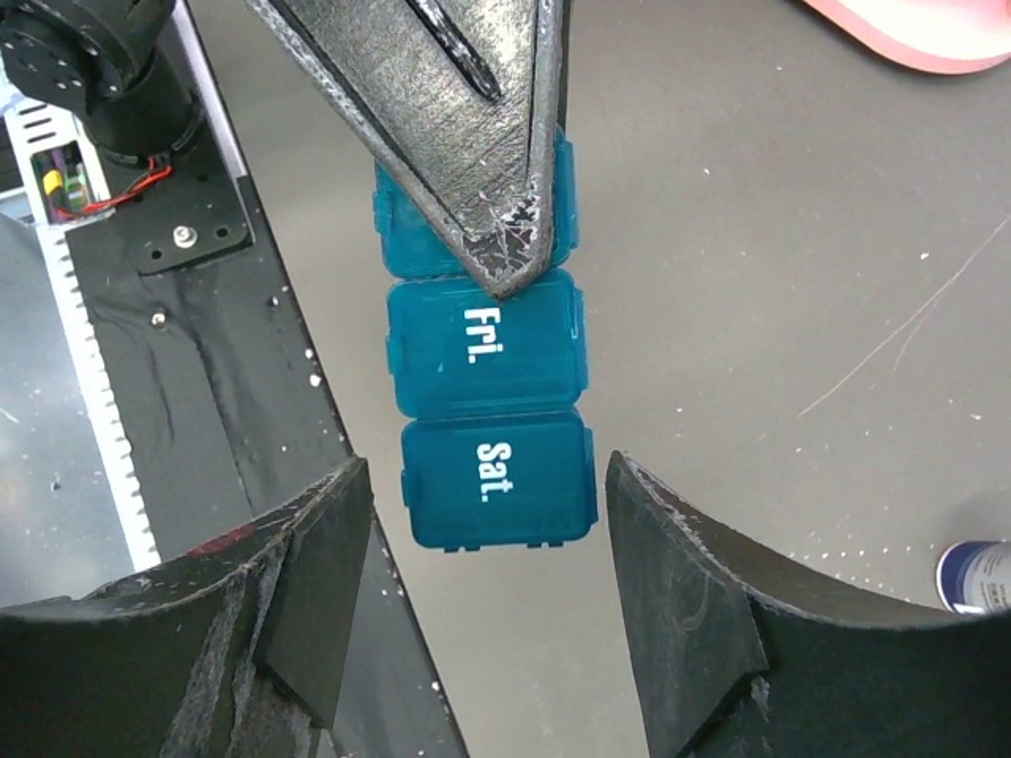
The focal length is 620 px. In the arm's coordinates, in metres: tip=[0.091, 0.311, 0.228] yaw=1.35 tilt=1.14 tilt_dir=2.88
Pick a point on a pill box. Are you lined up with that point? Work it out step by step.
Pill box: pixel (507, 480)
Where the gripper would land, going straight down: (489, 468)
Gap right in the image ≈ 0.002 m
Gap up in the image ≈ -0.006 m
Image right, in the arm's axes = (cos(yaw), sin(yaw)) = (cos(1.35), sin(1.35)) = (0.219, 0.976)
Image up, in the arm's axes = (-sin(yaw), cos(yaw)) = (-0.976, 0.219)
Move = gap right × image right + gap up × image up = 0.002 × (0.219, 0.976) + (-0.006) × (-0.976, 0.219) = (0.006, 0.001) m
New position = tip + move = (0.091, 0.311) + (0.006, 0.001) = (0.097, 0.312) m
Distance to move = √(0.006² + 0.001²) = 0.006 m
Lined up (within 0.02 m)? 0.006 < 0.02, so yes
